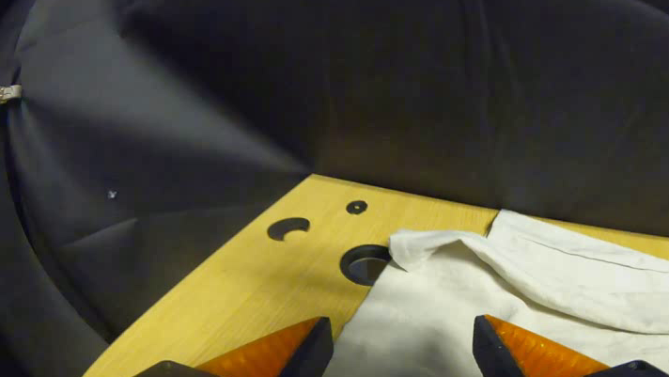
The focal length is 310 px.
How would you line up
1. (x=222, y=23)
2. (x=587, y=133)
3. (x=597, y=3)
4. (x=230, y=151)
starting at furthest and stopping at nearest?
(x=230, y=151) > (x=222, y=23) > (x=587, y=133) > (x=597, y=3)

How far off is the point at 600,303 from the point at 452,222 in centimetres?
17.7

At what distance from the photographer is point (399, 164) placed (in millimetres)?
313

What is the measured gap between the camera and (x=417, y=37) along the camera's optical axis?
198 millimetres

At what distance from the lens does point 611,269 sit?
0.182m

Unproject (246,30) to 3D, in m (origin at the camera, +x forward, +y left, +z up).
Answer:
(0.254, 0.097, 0.173)

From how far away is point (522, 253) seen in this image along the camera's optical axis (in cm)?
22.7

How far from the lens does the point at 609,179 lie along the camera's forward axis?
0.197 m

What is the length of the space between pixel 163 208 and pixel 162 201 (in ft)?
0.042

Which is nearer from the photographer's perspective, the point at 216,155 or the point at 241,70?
the point at 241,70

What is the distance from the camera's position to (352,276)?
24.1 centimetres

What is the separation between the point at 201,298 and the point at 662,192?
452 millimetres

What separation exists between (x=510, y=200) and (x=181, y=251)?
46.7 centimetres

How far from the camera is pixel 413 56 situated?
0.699 feet

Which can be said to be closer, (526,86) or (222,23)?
(526,86)

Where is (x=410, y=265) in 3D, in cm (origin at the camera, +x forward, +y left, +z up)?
(23.3, -6.0, -7.2)

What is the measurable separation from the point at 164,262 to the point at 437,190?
42.5cm

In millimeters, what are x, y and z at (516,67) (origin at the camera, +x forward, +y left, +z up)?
(178, -131, 106)

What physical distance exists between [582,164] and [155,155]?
52.6cm

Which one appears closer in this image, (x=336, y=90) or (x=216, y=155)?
(x=336, y=90)

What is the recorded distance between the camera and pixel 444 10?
172 mm

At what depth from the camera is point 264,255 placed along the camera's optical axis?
0.272 meters

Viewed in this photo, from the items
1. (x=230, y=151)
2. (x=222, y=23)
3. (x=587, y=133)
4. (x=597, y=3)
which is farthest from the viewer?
(x=230, y=151)
